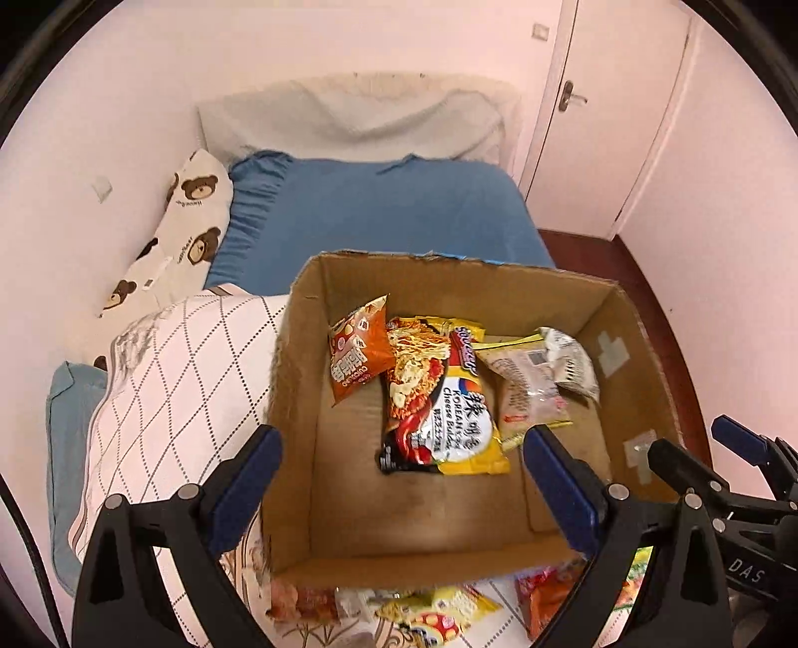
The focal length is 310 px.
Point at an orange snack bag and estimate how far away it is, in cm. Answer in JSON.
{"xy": [357, 349], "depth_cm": 24.7}
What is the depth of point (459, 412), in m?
0.251
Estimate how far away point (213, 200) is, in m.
0.950
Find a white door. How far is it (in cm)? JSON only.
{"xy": [614, 115], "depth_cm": 97.3}
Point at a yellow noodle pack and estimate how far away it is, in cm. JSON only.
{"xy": [439, 399], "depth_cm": 25.4}
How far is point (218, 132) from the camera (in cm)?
101.6
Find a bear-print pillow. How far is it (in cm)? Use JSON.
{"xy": [195, 220], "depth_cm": 89.3}
